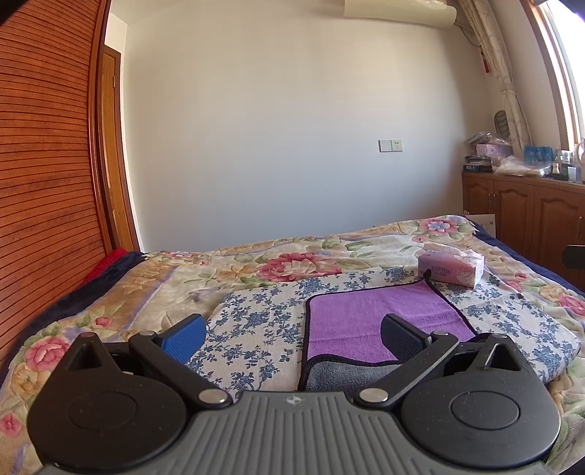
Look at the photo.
Compute the depth of point <353, 118> in camera coordinates.
Answer:
Its depth is about 157.8 centimeters.
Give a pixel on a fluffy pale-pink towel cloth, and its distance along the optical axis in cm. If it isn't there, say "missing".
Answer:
missing
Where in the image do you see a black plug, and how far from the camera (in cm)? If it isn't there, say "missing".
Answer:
missing
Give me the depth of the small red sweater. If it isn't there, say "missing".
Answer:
missing
